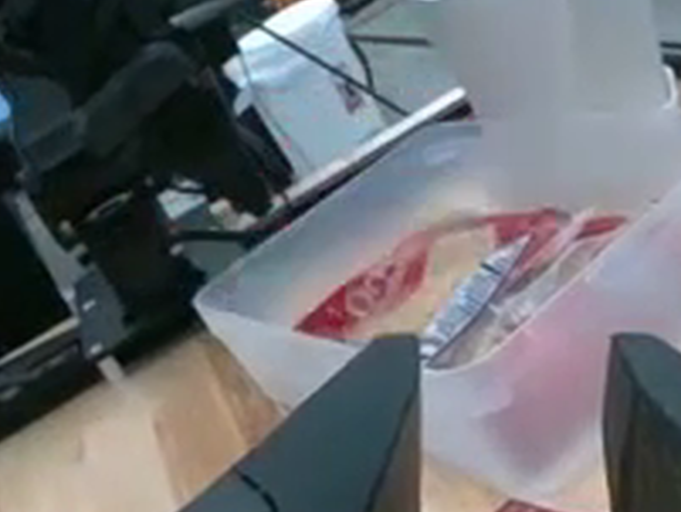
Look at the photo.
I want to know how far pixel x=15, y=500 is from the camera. 624 mm
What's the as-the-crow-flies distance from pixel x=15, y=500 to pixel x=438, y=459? 279 mm
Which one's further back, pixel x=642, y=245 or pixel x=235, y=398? pixel x=235, y=398
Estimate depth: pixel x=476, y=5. 561 mm
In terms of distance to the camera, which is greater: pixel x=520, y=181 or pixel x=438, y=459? pixel x=520, y=181
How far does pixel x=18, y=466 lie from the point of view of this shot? 665 mm
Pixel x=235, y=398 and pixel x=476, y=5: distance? 242 mm
